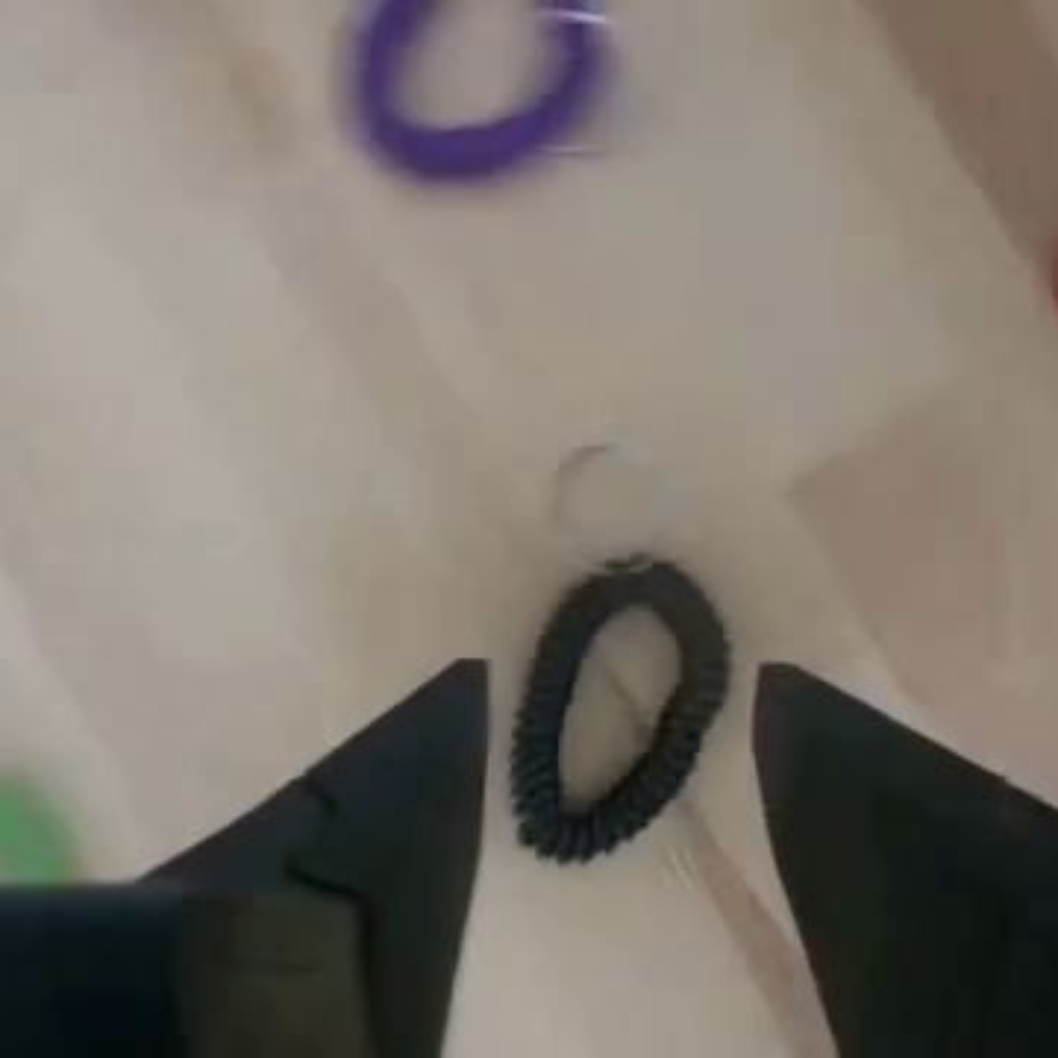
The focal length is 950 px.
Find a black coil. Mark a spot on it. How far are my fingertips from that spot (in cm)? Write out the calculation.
Where the fingertips would meet: at (644, 697), depth ~ 10.9 cm
Black coil: at (568, 833), depth ~ 18.3 cm
Ahead = object depth - fingertip depth = 18.3 - 10.9 = 7.4 cm
Right of the fingertips ~ -0.7 cm
Down from the fingertips ~ 3.9 cm
Total distance = sqrt(ahead**2 + right**2 + down**2) = sqrt(7.4**2 + (-0.7)**2 + 3.9**2) = 8.4 cm
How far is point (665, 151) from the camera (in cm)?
18.6
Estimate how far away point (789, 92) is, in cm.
18.7
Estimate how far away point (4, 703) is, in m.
0.18
